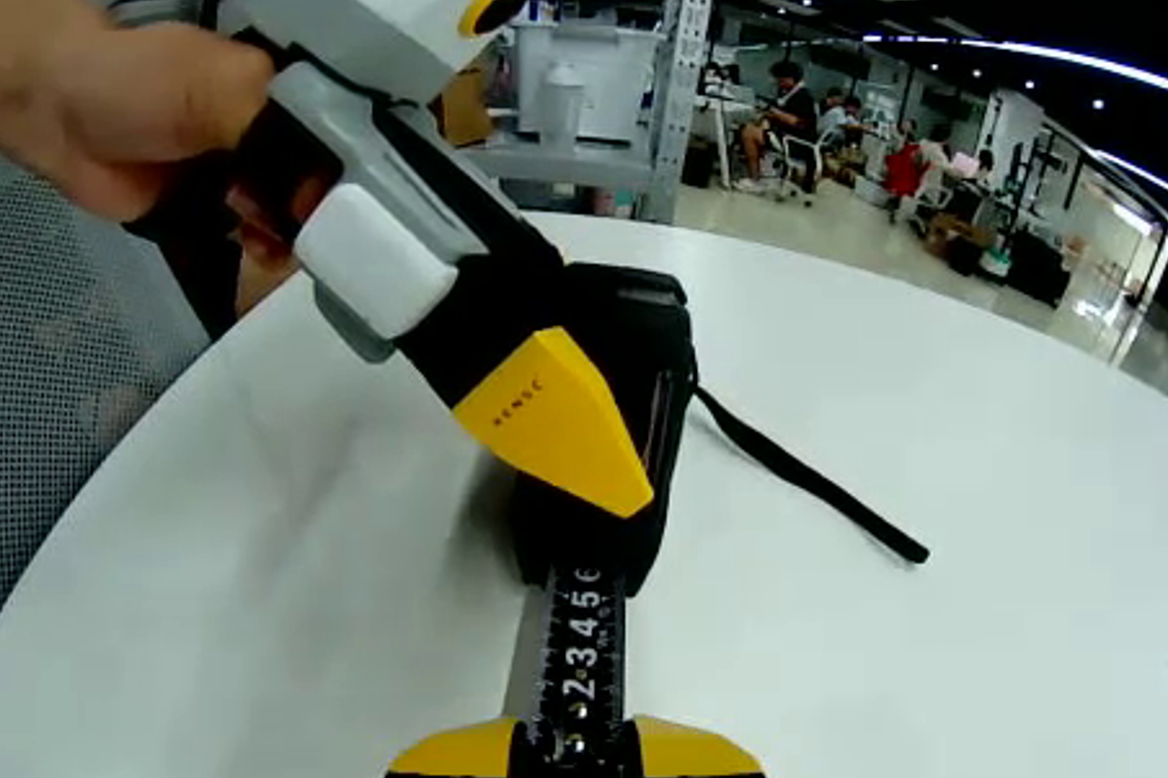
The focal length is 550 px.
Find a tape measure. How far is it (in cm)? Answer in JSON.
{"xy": [577, 727], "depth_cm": 11.4}
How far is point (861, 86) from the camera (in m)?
4.391
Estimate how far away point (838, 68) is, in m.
4.338
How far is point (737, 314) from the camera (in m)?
0.354
